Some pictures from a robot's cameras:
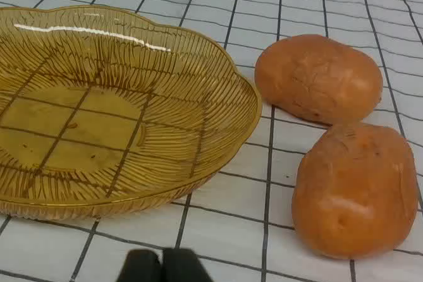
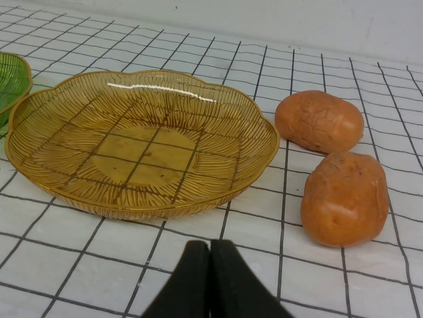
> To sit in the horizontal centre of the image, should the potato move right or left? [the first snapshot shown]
left
